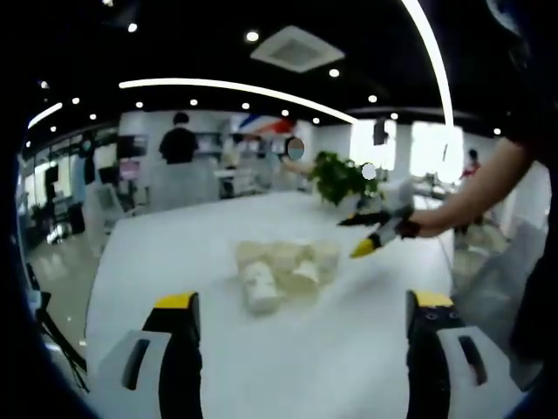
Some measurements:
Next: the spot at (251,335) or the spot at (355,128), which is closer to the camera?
I'd say the spot at (251,335).
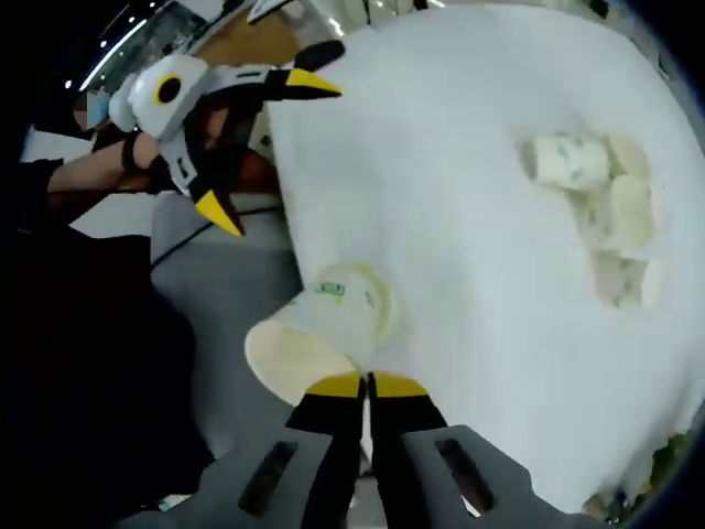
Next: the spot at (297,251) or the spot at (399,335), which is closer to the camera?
I'd say the spot at (399,335).
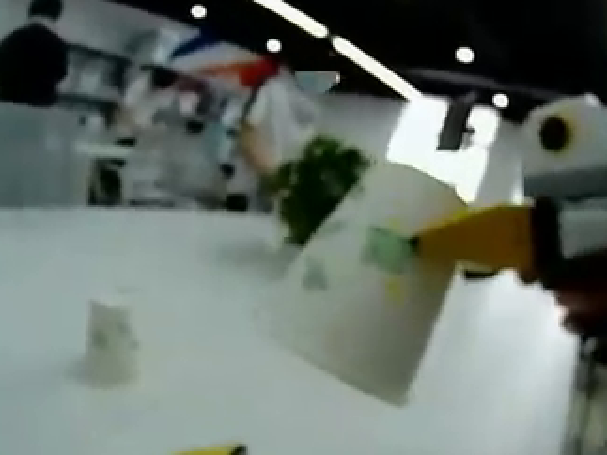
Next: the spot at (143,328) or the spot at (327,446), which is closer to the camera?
I'd say the spot at (327,446).
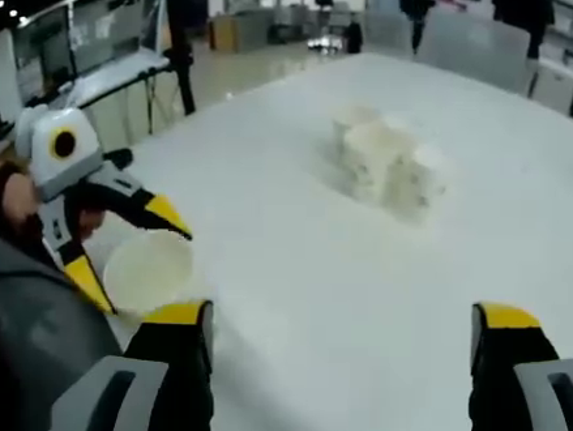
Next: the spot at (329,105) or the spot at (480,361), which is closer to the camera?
I'd say the spot at (480,361).
